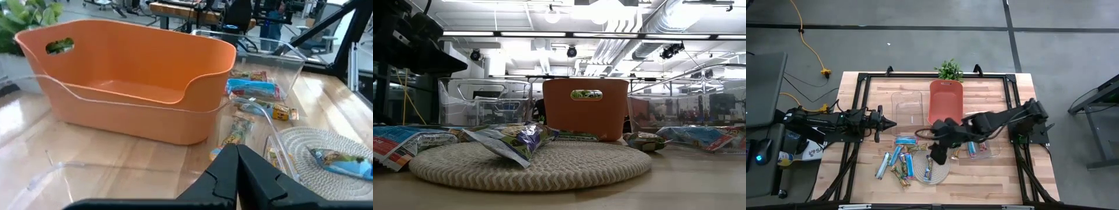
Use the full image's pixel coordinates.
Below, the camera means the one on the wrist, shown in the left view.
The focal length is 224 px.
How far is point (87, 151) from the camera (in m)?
0.282
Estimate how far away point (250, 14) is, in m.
0.635
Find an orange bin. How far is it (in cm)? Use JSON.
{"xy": [128, 80], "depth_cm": 45.6}
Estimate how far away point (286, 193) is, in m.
0.061
